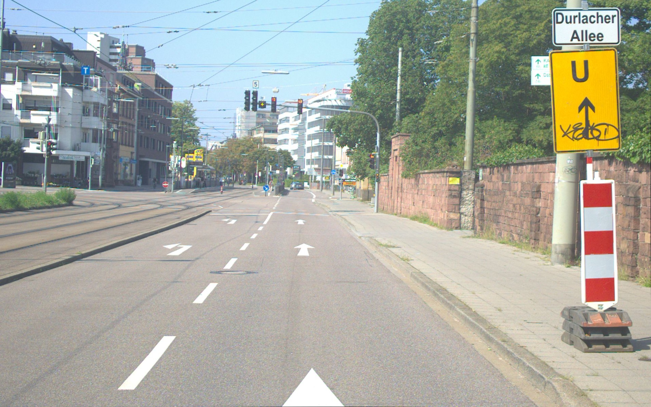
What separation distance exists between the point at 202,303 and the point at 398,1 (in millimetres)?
61795

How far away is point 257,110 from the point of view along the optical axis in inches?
2408

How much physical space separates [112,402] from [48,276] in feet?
36.0

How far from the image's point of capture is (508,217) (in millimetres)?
29381

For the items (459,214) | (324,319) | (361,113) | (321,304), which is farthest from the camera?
(361,113)

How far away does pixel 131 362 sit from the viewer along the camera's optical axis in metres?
9.72

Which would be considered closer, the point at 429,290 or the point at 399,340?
the point at 399,340

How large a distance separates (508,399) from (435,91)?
208 feet

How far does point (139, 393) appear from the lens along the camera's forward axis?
8.25 m

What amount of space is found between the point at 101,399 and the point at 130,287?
28.2 feet

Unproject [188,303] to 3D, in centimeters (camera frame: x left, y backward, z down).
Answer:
(168, -1443, 129)

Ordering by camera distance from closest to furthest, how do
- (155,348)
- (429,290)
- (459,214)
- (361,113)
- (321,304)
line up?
(155,348), (321,304), (429,290), (459,214), (361,113)

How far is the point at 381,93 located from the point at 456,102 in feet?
35.3

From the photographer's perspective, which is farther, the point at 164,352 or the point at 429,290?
the point at 429,290

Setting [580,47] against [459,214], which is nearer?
[580,47]

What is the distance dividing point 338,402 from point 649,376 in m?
2.56

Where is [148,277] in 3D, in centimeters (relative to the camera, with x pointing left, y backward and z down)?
(279, -1850, 124)

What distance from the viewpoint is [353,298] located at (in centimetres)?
1532

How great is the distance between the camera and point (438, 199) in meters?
42.4

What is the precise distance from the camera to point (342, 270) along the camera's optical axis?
66.7ft

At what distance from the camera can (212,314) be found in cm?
1332

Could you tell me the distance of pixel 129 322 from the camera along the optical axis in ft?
40.9

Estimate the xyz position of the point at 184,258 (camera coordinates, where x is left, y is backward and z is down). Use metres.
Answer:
(2.80, -23.41, 1.19)
